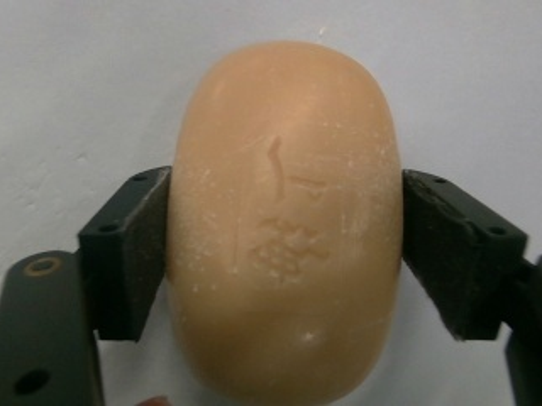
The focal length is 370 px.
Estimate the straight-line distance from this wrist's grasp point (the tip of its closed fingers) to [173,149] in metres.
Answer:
0.03

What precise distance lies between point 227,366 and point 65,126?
0.08m

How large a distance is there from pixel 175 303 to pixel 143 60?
0.07 metres

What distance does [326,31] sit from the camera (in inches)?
4.62

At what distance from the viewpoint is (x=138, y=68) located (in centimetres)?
11.1

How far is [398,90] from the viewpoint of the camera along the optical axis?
11.7 cm

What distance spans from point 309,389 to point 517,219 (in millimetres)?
86

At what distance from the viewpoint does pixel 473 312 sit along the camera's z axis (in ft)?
0.24

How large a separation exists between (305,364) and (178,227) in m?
0.04

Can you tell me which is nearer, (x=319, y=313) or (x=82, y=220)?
(x=319, y=313)

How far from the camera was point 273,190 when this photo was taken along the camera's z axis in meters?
0.08

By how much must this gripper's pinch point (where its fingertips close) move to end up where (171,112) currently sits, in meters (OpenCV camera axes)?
(-0.032, -0.023, 0.003)

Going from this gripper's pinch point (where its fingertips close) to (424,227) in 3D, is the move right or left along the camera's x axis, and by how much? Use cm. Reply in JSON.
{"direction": "right", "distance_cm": 3.3}

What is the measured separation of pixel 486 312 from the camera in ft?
0.24

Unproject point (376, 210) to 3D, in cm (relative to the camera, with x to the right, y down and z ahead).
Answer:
(2.3, 0.2, 8.1)

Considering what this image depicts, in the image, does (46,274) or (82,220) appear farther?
(82,220)

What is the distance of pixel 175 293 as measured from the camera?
0.08 metres

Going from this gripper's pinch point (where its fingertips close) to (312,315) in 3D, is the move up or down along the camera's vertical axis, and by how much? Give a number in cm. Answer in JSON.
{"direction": "down", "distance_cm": 2.8}

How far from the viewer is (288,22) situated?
117 mm

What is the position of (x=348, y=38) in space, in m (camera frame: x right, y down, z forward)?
(0.024, -0.053, 0.118)

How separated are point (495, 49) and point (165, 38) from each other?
107mm

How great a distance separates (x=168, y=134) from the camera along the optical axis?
0.11 meters

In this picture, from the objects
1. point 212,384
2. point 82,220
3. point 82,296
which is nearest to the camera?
point 82,296

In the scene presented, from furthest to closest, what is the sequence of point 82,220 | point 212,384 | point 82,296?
point 82,220
point 212,384
point 82,296

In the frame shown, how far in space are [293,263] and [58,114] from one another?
85 mm

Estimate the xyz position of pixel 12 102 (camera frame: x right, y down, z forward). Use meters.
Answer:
(-0.077, -0.030, 0.107)

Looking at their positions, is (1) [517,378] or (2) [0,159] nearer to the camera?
(1) [517,378]
